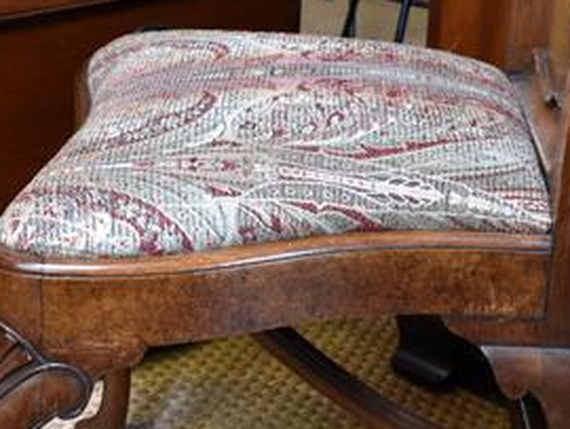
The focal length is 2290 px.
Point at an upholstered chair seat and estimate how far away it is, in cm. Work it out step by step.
Location: (279, 146)
Edge pixels: (13, 201), (528, 129)
Size in the image = √((528 − 13)² + (201 − 129)²) = 520 px
Actual size ≈ 39.6 cm
Distance from the camera = focal length × actual size / size in the image = 2290 × 39.6 / 520 = 174.4 cm
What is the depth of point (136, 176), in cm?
169.1
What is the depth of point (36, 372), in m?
1.67
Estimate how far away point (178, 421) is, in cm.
231.0
